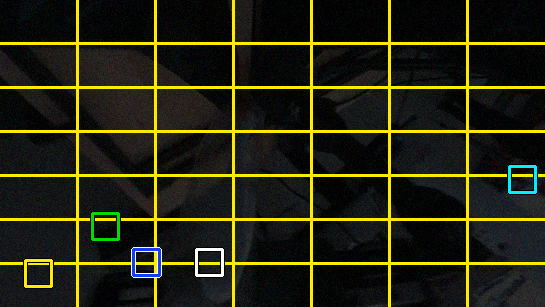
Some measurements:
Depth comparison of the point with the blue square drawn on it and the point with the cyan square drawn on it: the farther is the point with the cyan square drawn on it.
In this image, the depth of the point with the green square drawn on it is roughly 1.73 meters.
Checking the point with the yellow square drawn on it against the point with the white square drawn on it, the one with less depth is the point with the white square drawn on it.
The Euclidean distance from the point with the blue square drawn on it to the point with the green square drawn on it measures 0.36 meters.
